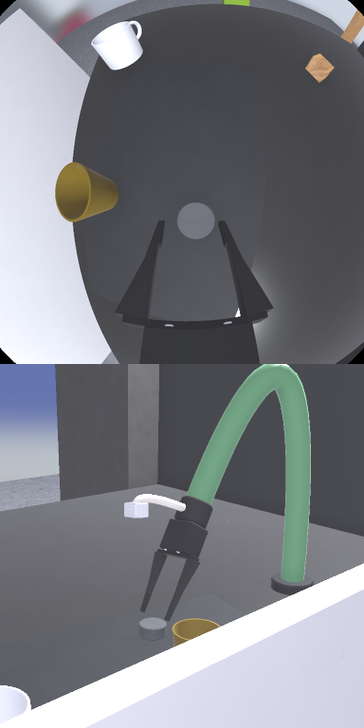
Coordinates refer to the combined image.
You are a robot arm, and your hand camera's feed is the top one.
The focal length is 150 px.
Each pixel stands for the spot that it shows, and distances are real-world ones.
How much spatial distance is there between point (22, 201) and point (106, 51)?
1.539 feet

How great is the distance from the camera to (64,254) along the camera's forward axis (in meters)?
0.42

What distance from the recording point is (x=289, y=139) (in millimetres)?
193

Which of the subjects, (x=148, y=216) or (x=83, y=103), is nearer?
(x=148, y=216)

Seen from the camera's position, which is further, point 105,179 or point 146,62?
point 146,62

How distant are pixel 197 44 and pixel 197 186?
0.31 m

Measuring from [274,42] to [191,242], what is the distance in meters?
0.48

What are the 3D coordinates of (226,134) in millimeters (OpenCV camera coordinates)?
(64, -69, 208)

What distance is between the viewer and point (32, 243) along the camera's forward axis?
291 millimetres

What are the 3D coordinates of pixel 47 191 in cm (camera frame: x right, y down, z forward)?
(-47.2, 3.3, 38.9)

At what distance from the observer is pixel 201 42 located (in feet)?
0.78

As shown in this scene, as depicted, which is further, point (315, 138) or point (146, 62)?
point (146, 62)

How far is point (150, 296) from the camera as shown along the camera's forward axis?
91 mm

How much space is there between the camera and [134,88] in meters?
0.24

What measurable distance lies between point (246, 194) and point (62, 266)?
2.110 feet

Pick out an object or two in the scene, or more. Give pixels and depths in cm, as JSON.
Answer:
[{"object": "cube", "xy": [313, 70], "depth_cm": 18.1}, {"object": "cylinder", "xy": [196, 220], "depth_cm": 18.2}, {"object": "cup", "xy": [78, 192], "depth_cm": 19.5}, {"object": "mug", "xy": [119, 44], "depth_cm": 19.6}]

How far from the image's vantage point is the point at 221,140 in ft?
0.68

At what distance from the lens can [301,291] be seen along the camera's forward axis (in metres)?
0.16
